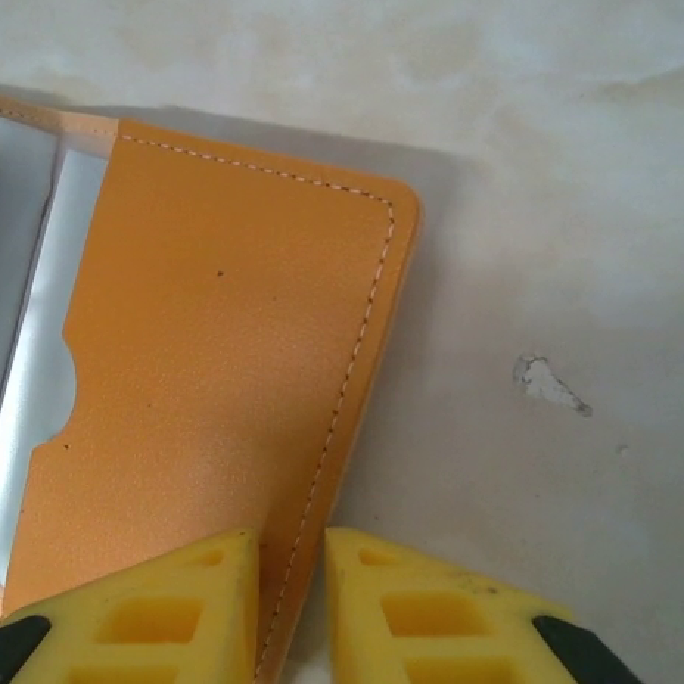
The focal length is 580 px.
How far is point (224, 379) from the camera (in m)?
0.095
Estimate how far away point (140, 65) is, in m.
0.115
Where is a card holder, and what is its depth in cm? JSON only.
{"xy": [241, 274], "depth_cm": 9.4}
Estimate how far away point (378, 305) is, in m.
0.086
